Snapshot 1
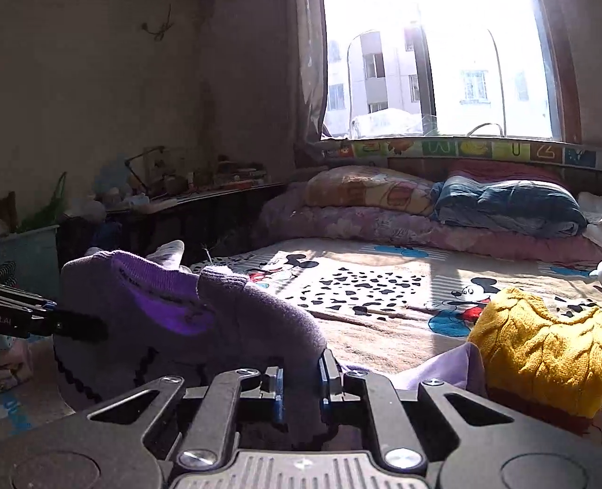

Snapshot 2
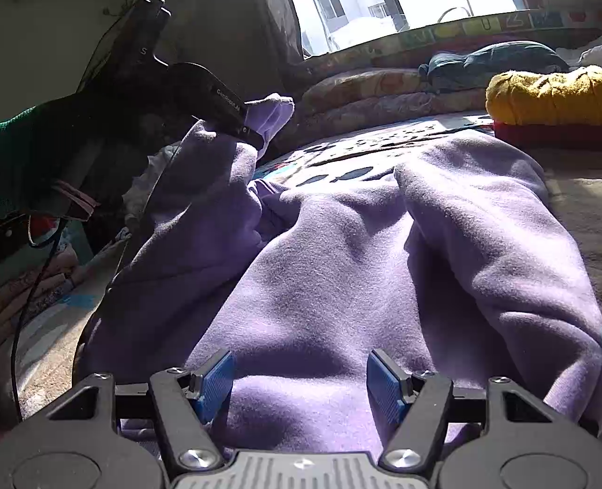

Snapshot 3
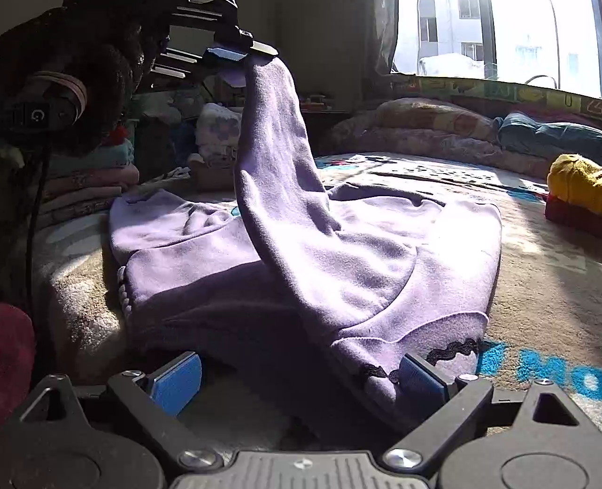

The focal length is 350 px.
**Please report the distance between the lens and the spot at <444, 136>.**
Around 1.340 m.

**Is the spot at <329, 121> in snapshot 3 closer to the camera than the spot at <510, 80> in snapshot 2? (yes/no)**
No.

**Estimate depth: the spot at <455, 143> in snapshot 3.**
Around 1.291 m.

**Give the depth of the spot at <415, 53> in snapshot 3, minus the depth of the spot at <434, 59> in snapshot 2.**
0.513 m.

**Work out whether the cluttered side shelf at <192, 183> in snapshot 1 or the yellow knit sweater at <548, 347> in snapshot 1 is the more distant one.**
The cluttered side shelf.

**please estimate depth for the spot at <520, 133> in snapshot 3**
Around 1.114 m.

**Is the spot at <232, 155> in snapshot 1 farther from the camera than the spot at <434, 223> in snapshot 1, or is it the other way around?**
The spot at <232, 155> in snapshot 1.

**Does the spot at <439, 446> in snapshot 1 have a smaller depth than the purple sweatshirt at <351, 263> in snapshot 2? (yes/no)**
Yes.

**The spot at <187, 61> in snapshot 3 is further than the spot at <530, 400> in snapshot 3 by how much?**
Around 0.205 m.

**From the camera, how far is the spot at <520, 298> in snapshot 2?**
Around 0.111 m.

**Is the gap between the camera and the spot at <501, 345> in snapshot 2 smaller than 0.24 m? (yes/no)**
Yes.

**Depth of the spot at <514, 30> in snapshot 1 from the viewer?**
Around 1.261 m.

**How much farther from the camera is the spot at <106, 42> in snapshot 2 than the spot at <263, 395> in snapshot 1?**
0.108 m.

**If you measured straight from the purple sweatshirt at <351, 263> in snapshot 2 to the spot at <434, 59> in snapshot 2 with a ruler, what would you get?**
Around 1.367 m.

